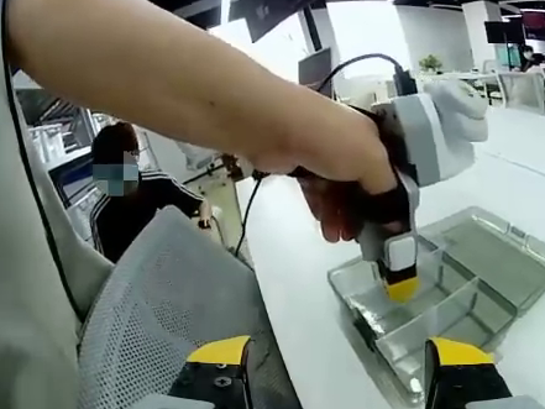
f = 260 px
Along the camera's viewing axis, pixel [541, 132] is 456mm out.
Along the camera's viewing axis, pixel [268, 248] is 438mm out.
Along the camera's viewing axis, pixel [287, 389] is 214mm out.
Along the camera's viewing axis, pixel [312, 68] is 975mm out.
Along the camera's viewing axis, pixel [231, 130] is 150mm out.
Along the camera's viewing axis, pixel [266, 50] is 3665mm out.
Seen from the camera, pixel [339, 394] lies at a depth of 180mm.
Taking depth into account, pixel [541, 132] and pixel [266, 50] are 4027mm apart.
